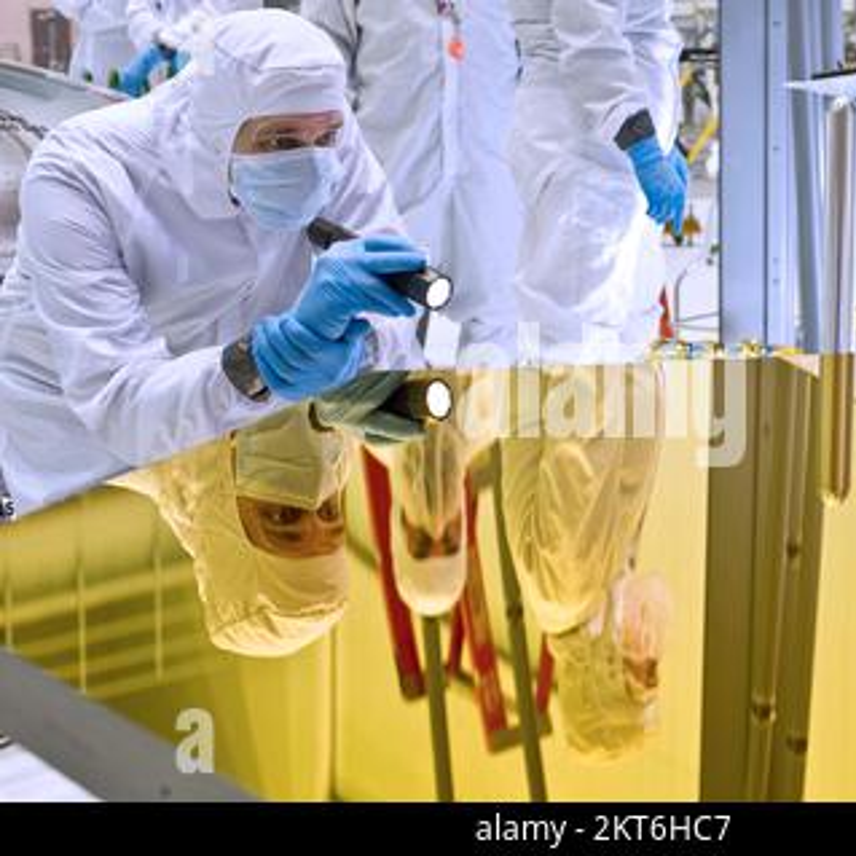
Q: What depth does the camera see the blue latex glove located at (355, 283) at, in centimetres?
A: Roughly 282.3cm from the viewpoint.
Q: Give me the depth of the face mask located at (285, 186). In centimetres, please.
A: It's 312.7cm away.
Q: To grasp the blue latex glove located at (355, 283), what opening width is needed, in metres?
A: About 0.088m.
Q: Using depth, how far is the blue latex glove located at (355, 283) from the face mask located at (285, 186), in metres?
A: About 0.357m apart.
